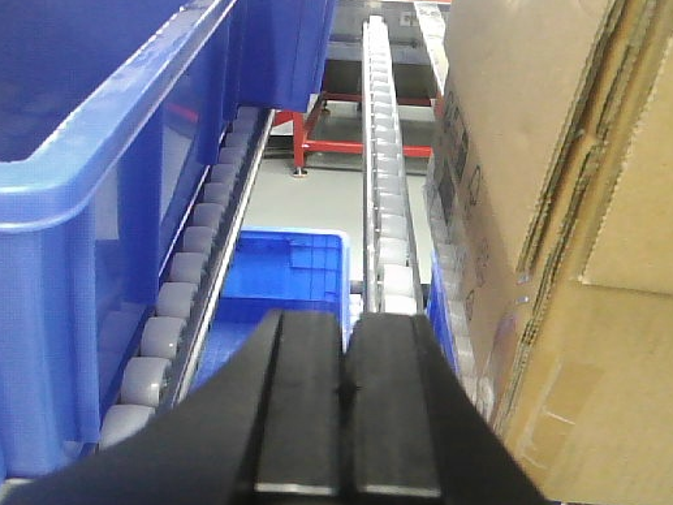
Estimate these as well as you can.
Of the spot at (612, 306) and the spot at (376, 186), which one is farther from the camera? spot at (376, 186)
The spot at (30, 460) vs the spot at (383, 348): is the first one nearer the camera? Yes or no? no
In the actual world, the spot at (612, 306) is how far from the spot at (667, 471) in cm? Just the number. 11.0
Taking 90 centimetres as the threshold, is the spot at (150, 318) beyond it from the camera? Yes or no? no
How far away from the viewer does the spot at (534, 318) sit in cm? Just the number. 26.5
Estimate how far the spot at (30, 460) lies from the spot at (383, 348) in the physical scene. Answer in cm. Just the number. 23.3
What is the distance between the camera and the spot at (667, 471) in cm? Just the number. 30.4
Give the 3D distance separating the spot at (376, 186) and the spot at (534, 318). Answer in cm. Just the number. 35.8
